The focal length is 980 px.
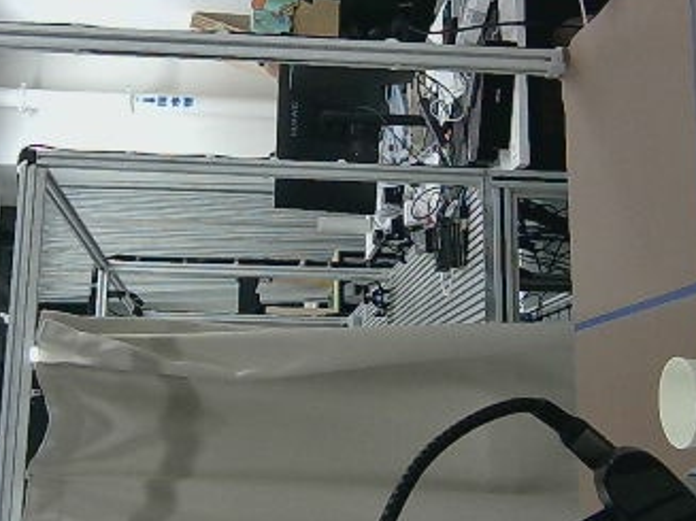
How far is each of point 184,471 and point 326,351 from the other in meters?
0.35

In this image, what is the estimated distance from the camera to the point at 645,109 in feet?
3.75

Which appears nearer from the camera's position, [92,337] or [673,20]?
[673,20]

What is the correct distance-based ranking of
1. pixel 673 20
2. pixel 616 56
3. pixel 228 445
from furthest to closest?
1. pixel 228 445
2. pixel 616 56
3. pixel 673 20

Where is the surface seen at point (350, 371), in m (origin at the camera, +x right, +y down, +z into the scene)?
(0.004, 0.212, 1.885)

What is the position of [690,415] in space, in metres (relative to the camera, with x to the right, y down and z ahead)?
(0.277, 0.126, 0.810)

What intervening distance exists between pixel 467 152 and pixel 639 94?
3.372 ft

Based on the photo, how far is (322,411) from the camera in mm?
1872

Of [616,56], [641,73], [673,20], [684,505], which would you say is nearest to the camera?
[684,505]

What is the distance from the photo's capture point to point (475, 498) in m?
1.86

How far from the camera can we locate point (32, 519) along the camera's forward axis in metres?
1.82

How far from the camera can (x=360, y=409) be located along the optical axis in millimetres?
1875

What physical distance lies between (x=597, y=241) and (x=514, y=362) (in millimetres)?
644

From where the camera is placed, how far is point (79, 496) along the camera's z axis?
6.005 feet

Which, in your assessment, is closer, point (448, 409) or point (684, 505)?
point (684, 505)

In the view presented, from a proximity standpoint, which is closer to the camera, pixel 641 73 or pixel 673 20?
pixel 673 20

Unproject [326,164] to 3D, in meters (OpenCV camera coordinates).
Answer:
(-0.044, -0.196, 2.011)

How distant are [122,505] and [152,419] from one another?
0.17 meters

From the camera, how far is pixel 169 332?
1.91 meters

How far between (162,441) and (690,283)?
1138mm

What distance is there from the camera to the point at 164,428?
1863 mm

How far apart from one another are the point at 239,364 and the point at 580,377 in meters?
0.75

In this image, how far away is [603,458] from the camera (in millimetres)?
395
